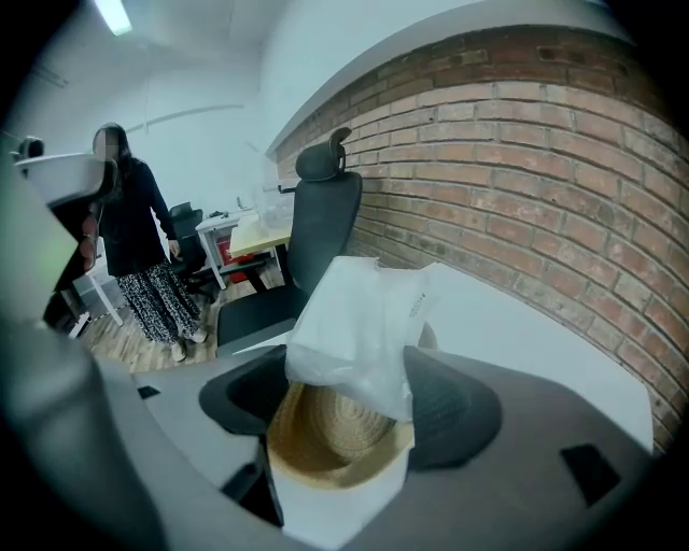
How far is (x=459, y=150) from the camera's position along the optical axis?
1.076ft

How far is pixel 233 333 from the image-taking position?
0.577 meters

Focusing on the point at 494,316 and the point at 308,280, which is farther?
the point at 308,280

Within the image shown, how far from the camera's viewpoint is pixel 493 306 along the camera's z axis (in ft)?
0.978

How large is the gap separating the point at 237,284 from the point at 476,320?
205.2cm

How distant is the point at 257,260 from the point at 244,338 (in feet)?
1.623

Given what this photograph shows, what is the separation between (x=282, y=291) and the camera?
2.700 feet

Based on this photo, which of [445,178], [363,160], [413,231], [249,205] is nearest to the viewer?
[445,178]

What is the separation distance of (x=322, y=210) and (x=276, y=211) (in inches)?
17.18

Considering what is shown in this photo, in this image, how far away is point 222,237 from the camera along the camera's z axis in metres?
1.537

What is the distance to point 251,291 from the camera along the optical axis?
1566mm

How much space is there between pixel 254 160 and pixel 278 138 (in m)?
0.853

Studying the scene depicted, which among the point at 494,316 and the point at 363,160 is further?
the point at 363,160

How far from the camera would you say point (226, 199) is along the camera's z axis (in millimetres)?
1732

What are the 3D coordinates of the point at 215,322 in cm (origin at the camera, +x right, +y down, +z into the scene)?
(-115.7, 46.9, 119.9)

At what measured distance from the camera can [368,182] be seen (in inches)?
25.65

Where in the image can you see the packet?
[361, 323]

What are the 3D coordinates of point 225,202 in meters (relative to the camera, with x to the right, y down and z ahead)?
(-1.541, -0.864, 1.739)
